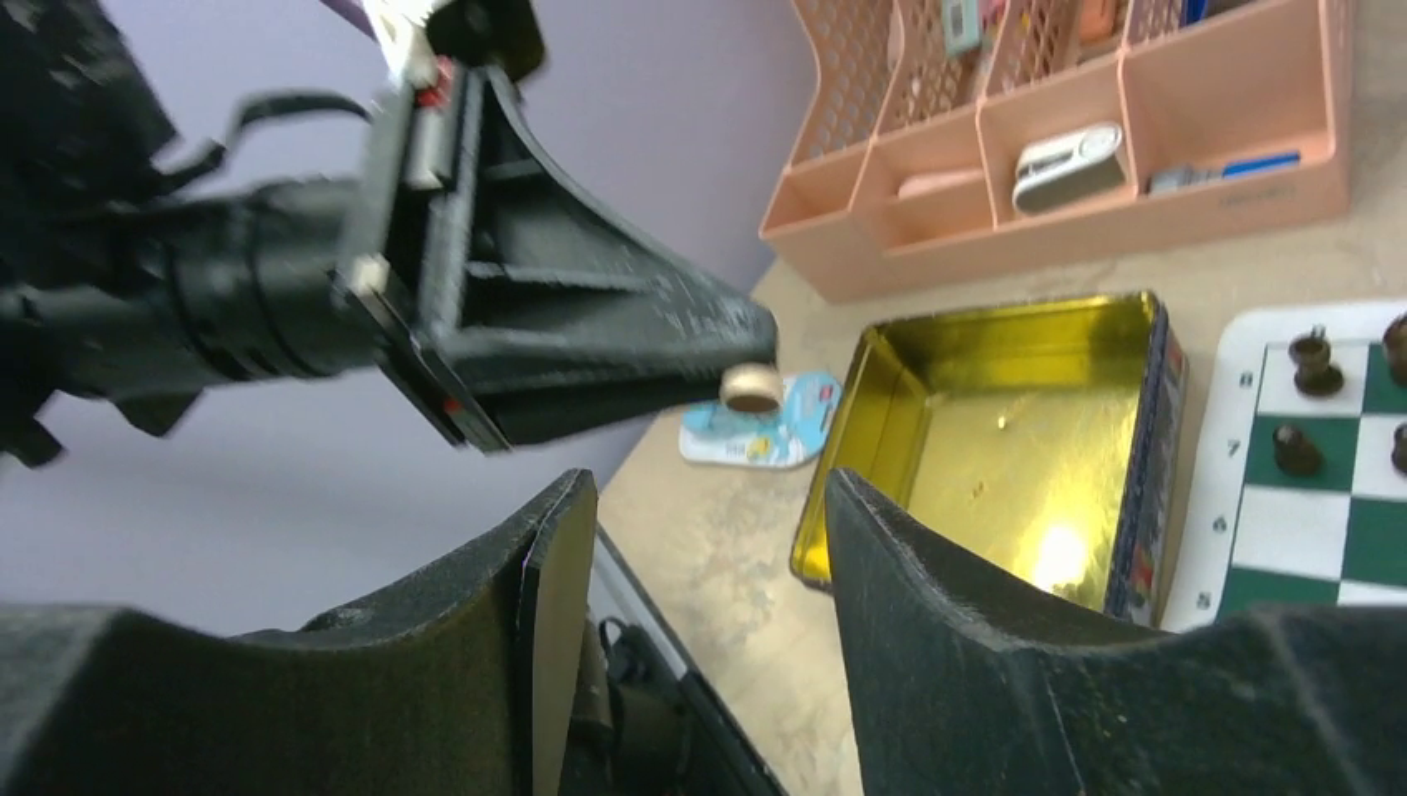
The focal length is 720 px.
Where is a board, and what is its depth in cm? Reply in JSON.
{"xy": [1291, 539], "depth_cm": 29.6}
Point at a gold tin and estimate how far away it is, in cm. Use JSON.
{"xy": [1009, 415], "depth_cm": 41.2}
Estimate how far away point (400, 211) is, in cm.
18.1
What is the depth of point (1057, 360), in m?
0.41
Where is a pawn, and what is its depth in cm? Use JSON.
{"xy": [1296, 455], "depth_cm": 29.9}
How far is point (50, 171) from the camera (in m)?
0.17
